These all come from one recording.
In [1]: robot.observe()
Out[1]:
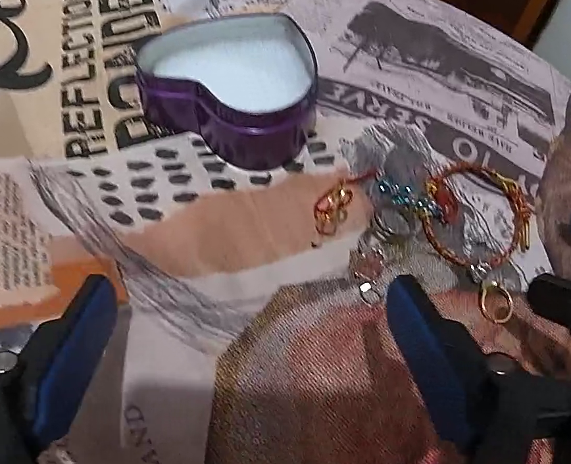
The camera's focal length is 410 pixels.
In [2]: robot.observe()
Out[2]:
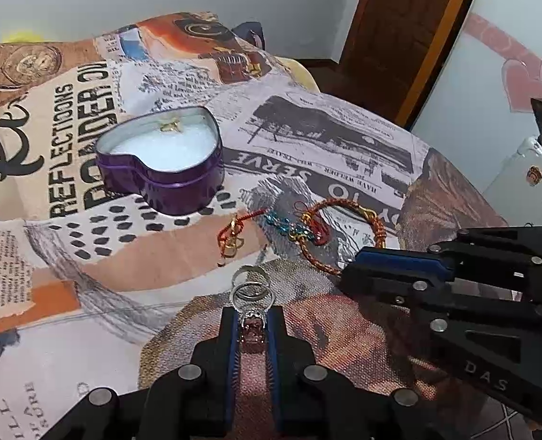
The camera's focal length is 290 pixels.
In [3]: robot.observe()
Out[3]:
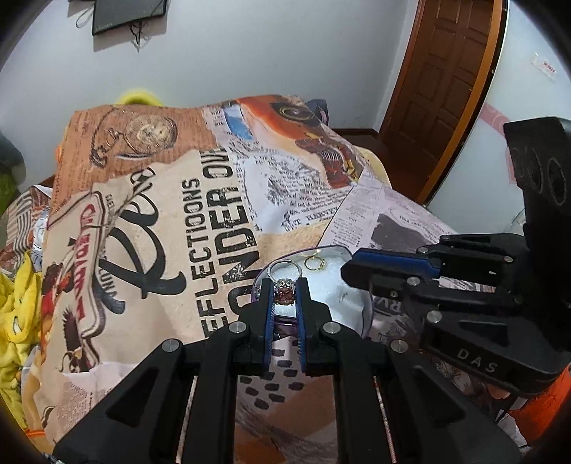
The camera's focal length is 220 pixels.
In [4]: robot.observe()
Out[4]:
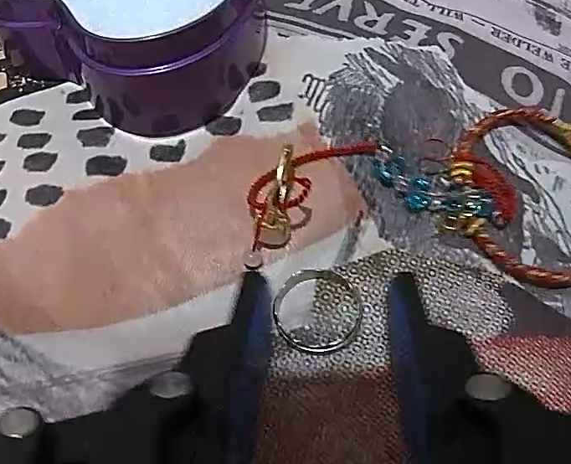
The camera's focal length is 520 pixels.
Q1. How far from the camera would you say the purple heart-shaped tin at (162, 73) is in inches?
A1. 5.1 inches

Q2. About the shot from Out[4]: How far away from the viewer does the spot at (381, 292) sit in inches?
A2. 5.1 inches

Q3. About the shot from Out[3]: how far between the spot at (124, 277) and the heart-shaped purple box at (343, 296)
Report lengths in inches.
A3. 7.9 inches

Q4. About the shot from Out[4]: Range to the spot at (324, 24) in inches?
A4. 6.6 inches

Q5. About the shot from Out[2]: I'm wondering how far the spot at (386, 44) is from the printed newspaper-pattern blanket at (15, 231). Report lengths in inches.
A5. 83.4 inches

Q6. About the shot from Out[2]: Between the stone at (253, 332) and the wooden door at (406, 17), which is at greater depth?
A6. The wooden door

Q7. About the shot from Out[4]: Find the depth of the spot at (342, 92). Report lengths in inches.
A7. 6.0 inches

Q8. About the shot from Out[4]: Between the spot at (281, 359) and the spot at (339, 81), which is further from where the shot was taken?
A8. The spot at (339, 81)

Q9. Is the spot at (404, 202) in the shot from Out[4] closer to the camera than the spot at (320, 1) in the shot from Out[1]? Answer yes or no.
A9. Yes

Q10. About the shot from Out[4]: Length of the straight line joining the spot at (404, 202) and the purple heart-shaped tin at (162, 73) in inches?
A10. 2.9 inches

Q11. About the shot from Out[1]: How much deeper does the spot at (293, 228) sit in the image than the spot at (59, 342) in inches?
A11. 4.2 inches

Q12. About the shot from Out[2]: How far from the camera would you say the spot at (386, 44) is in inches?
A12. 63.2 inches

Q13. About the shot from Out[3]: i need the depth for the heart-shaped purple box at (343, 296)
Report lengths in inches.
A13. 7.1 inches

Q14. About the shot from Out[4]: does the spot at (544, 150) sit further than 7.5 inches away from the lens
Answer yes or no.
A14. No

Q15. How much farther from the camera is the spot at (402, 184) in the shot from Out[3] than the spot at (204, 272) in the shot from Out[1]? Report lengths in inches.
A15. 54.0 inches

